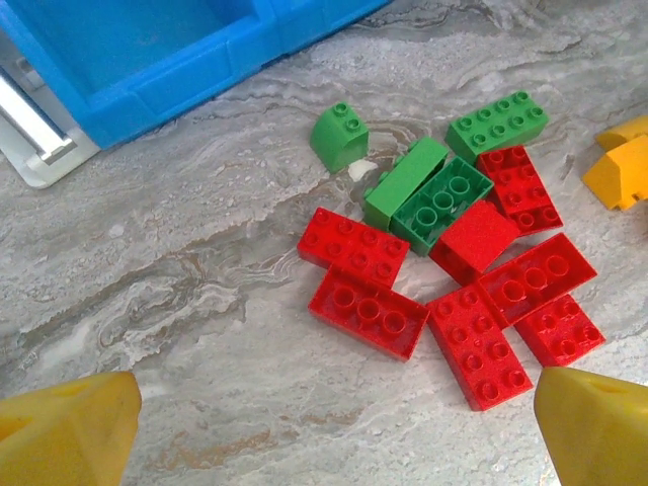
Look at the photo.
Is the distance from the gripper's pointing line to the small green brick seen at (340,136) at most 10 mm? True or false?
false
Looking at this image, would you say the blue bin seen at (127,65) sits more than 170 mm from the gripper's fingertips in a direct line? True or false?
true
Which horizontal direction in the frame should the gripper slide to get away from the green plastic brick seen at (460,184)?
left
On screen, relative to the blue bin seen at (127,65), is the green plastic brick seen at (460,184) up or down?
down
